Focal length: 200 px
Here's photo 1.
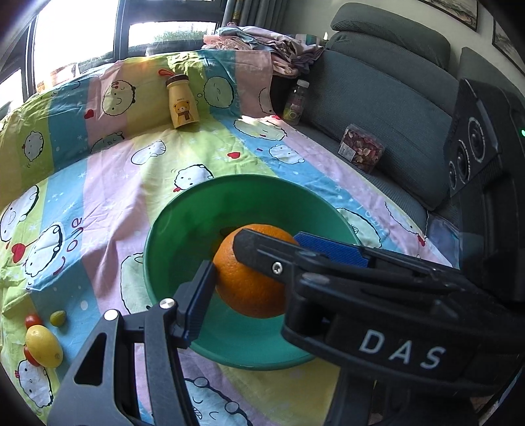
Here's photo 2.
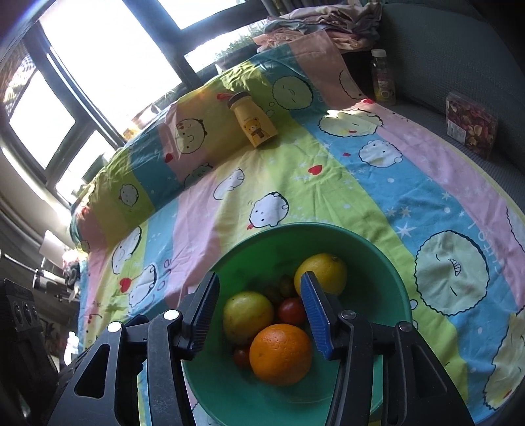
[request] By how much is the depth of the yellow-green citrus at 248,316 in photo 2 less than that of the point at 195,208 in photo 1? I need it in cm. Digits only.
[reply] 3.3
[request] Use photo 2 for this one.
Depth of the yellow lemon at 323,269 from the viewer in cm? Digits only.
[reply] 18.1
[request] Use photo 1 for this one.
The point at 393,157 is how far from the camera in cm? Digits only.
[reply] 49.6
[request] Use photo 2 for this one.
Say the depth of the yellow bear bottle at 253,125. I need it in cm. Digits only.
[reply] 41.8
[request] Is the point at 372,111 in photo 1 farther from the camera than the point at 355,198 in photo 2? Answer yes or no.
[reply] yes
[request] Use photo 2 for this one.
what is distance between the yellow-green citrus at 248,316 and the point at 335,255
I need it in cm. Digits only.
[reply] 10.6
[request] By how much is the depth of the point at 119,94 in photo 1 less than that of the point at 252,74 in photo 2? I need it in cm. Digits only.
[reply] 10.2
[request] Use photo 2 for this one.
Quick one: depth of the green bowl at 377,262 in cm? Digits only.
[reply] 14.1
